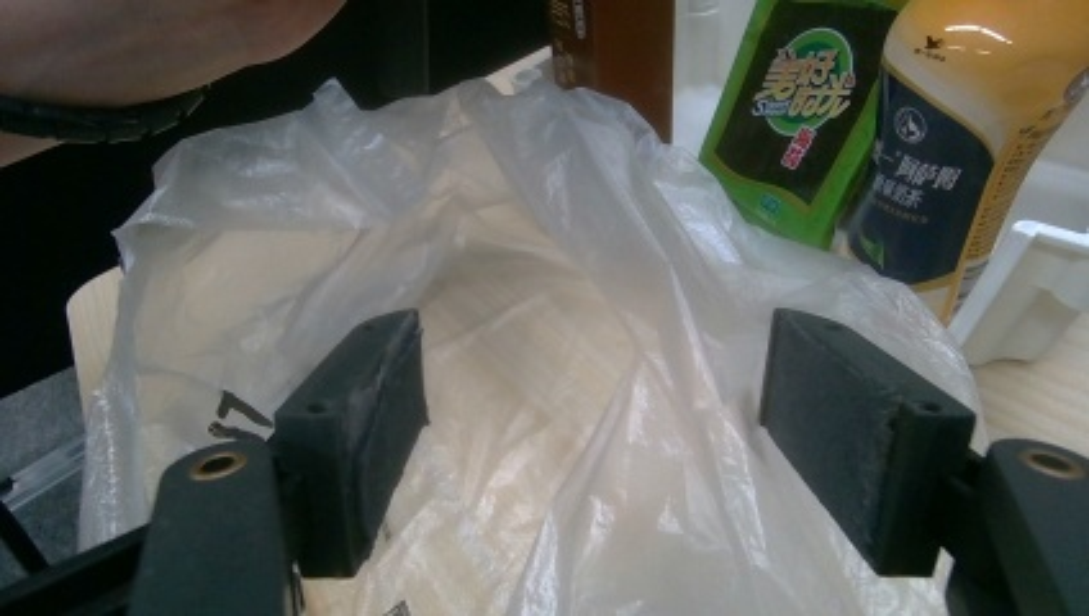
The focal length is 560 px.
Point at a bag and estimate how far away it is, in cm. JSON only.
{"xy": [602, 494], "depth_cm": 22.6}
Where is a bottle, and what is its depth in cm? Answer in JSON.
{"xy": [984, 62], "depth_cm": 16.6}
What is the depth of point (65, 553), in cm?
101.3
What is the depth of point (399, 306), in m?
0.318
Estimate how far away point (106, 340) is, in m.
0.355
